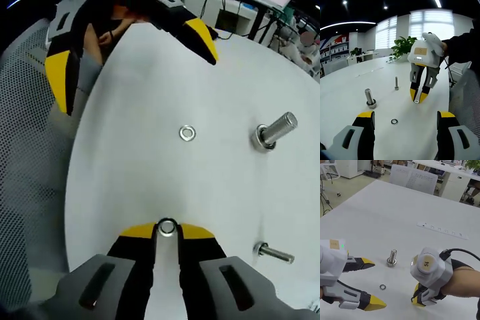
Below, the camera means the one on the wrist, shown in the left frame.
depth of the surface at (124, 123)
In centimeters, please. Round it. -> The depth is 16 cm.
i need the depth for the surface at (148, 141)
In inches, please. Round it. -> 6 in from the camera.
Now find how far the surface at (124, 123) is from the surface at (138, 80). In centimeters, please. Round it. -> Straight line: 8 cm.
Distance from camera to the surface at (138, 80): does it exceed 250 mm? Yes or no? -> No.
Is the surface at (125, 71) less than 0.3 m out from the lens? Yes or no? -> Yes.
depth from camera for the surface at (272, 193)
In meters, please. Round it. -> The camera is 0.13 m from the surface at (272, 193).
